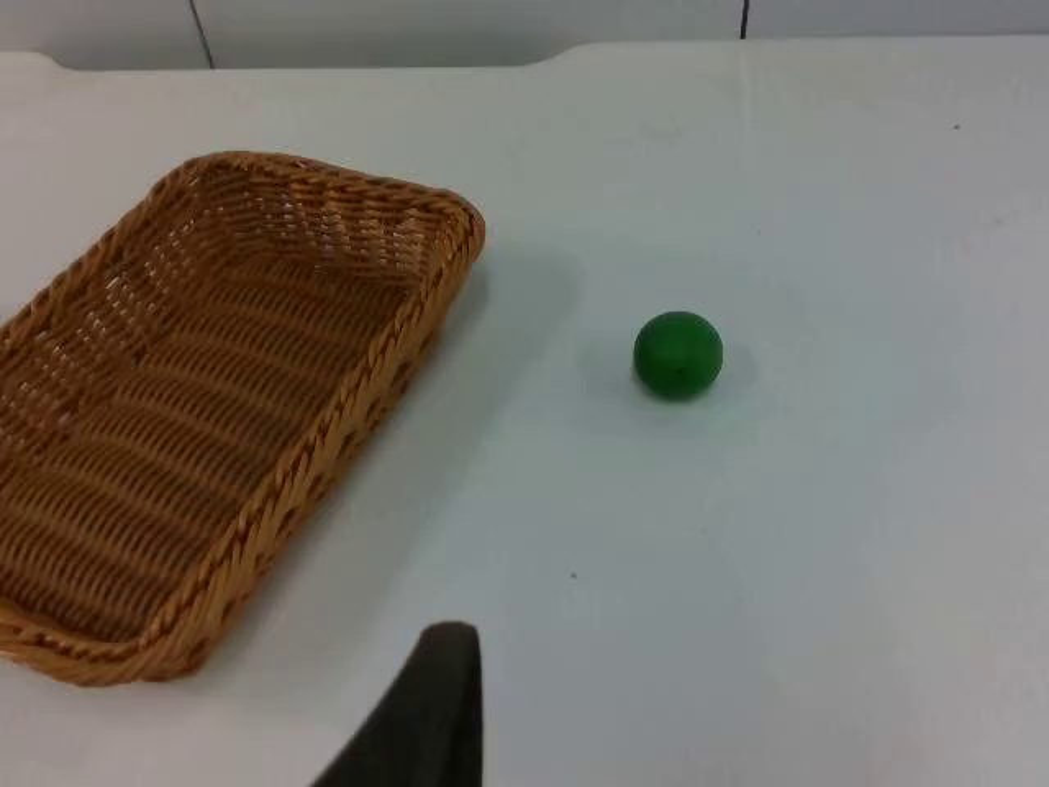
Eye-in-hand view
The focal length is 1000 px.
Prompt: Find the distance between the basket at (394, 330) and the small green ball at (677, 354). Report lengths in cm. Format: JSON
Response: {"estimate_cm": 13.5}

Prompt: From this photo, how wide is the small green ball? Report lengths in cm. Format: JSON
Response: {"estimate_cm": 4.3}

Prompt: Find the distance between the basket and the camera. Report lengths in cm. Format: JSON
Response: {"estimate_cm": 46.0}

